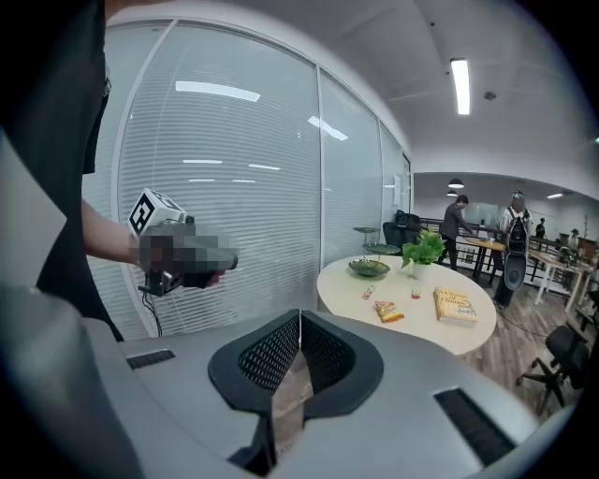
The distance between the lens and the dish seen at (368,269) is 0.810 m.
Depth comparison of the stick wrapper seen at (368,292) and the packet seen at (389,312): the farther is the stick wrapper.
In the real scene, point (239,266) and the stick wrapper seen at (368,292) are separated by 0.638 m, point to point.
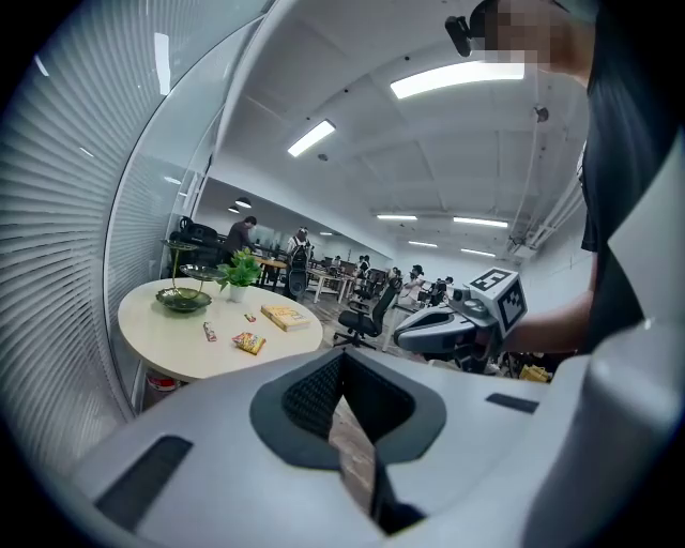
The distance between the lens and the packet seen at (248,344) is 0.468 m.
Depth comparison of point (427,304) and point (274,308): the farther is point (427,304).
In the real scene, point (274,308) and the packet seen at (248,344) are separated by 0.360 m, point to point.
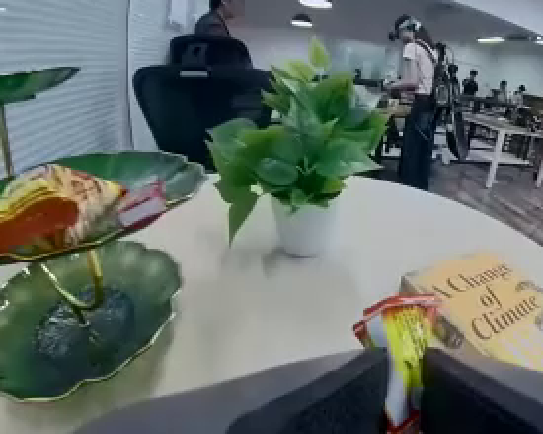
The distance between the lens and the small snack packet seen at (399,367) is 0.101 m.
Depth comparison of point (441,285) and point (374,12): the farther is point (374,12).
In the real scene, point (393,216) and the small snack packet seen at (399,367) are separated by 0.503 m, point to point.
